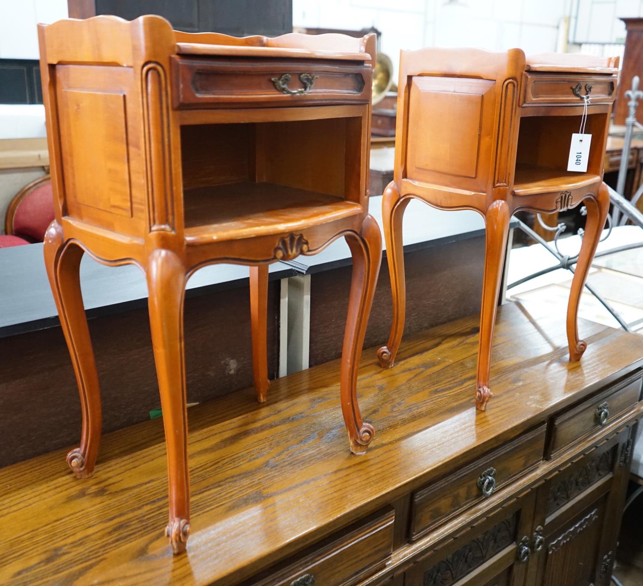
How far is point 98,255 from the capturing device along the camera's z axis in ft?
3.29

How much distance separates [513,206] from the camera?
138 centimetres

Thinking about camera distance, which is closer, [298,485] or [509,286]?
[298,485]

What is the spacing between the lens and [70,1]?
2646mm

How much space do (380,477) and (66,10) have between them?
15.4ft

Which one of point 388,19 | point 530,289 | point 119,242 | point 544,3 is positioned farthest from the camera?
point 544,3

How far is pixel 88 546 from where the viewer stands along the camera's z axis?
1021 millimetres

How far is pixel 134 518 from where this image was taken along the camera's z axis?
109 centimetres

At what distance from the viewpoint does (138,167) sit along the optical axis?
879 millimetres

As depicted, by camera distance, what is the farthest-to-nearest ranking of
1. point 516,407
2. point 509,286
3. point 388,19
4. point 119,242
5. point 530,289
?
point 388,19 → point 530,289 → point 509,286 → point 516,407 → point 119,242

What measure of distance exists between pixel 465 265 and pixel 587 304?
3.84 ft

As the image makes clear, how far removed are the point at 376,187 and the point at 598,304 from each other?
1.39 m

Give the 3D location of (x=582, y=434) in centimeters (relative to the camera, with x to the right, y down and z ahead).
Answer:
(65, 35, 168)

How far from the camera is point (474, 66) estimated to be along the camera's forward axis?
131cm

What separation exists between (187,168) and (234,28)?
7.64 ft

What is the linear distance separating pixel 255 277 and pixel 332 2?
13.5 ft

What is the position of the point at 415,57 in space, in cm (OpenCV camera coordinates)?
(20, -49, 141)

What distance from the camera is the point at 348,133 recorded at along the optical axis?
113cm

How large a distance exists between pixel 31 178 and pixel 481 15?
15.1 feet

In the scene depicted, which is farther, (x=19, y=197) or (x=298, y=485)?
(x=19, y=197)

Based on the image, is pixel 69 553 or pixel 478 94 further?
pixel 478 94

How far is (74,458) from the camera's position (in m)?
1.18

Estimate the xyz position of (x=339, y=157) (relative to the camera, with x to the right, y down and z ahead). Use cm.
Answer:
(3, -24, 117)
